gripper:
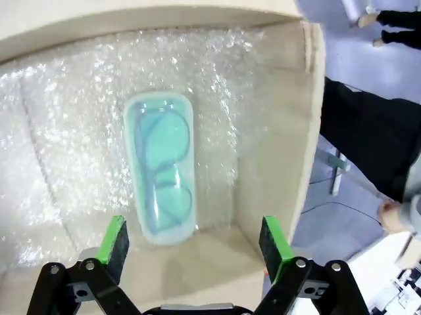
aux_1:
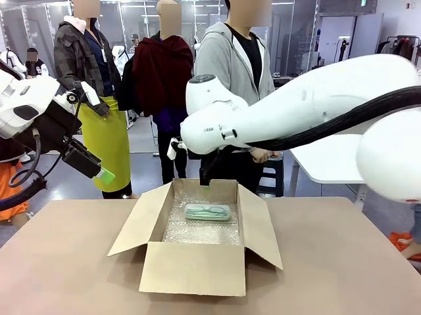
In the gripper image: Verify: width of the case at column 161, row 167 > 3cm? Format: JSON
{"estimate": true}
